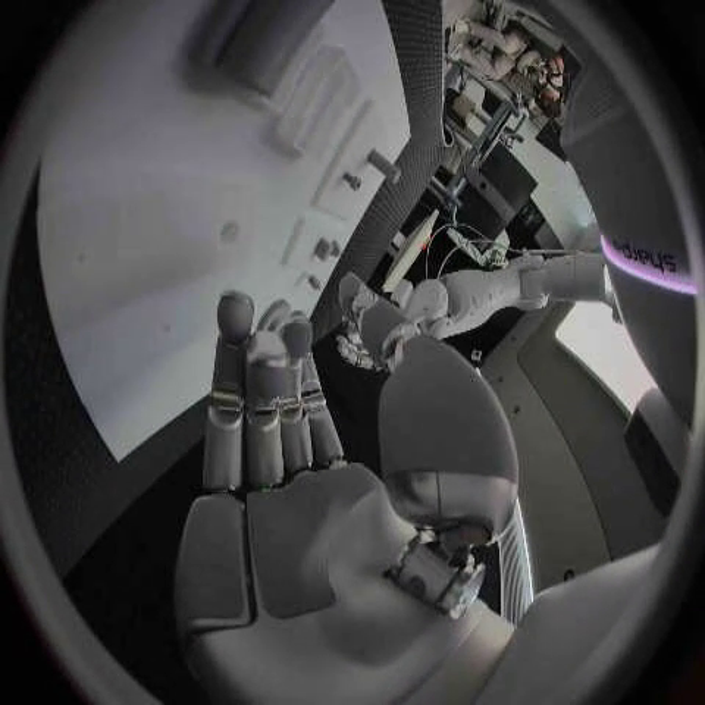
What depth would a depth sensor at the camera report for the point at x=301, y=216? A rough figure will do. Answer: 19 cm.
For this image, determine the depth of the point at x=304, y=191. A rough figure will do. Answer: 17 cm.
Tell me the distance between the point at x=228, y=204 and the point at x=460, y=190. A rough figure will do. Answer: 136 cm.
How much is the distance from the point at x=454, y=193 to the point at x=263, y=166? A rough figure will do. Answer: 125 cm.
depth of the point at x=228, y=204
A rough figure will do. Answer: 11 cm.
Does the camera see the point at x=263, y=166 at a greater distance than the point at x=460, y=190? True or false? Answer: False.
